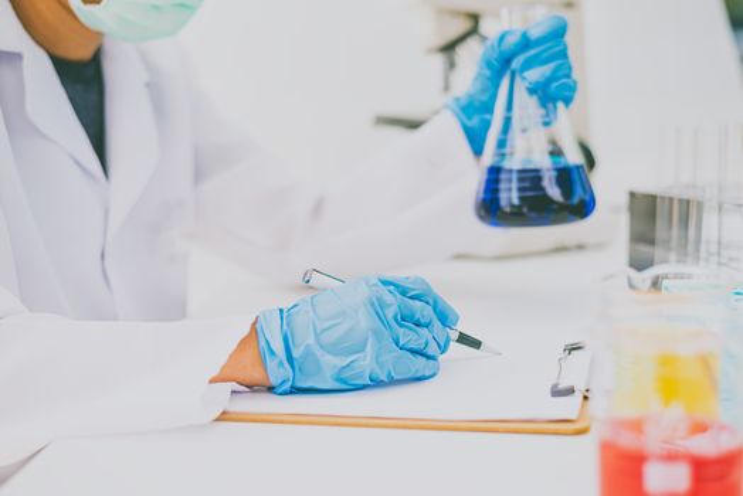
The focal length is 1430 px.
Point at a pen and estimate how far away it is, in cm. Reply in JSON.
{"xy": [454, 332], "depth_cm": 92.5}
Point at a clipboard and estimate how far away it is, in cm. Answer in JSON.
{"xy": [447, 425], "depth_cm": 82.0}
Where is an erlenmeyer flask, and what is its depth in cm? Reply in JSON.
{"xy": [531, 156], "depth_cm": 103.3}
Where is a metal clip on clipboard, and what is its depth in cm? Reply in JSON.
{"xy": [560, 370], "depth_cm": 88.2}
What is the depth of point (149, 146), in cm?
118.3
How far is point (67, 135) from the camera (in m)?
1.11
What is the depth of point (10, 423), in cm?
84.7
